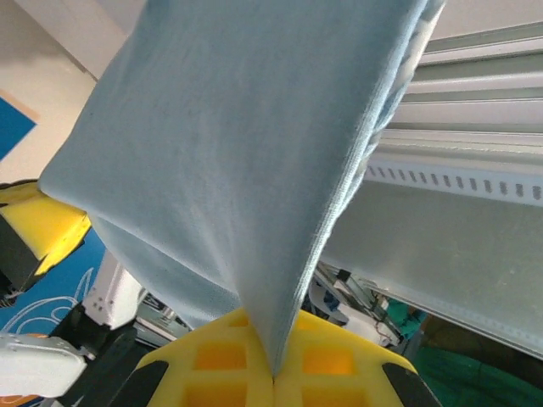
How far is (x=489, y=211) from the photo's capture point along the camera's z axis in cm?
30.8

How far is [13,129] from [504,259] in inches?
30.22

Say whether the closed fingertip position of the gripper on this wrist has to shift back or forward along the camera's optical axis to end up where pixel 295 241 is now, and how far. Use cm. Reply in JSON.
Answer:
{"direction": "back", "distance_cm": 1.9}

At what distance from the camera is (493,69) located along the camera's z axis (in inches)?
7.58

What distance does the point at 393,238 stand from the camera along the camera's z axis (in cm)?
48.3

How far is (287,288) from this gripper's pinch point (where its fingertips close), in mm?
25

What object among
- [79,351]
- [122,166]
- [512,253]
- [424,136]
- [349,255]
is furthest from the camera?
[349,255]

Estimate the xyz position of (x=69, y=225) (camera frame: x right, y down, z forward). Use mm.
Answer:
(-116, 12, 191)

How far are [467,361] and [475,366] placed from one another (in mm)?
24

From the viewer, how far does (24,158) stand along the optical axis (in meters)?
0.599

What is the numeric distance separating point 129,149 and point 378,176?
0.277m

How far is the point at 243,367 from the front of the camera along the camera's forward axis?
0.232 feet

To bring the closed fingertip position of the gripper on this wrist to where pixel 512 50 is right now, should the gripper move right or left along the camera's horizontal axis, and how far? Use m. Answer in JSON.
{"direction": "right", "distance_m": 0.129}

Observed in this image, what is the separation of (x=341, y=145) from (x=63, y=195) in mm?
163

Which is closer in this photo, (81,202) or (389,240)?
(81,202)

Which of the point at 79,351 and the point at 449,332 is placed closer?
the point at 79,351

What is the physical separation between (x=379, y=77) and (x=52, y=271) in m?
0.765

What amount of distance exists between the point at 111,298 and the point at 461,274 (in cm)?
48.3

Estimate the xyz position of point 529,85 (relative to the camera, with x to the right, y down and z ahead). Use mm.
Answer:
(148, -68, 189)

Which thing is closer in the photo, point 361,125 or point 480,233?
point 361,125

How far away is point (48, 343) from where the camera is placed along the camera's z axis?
40.7 centimetres

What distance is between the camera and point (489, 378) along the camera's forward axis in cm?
80.2

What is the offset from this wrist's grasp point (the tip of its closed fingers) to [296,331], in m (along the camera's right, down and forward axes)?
(0.004, -0.006, -0.021)

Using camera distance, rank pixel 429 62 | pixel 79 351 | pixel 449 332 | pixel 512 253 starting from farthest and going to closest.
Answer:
pixel 449 332, pixel 79 351, pixel 512 253, pixel 429 62

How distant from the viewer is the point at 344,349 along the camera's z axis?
0.069m

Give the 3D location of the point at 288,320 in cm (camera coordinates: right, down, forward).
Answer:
(0.4, 2.5, 7.2)

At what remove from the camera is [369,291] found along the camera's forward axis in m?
0.862
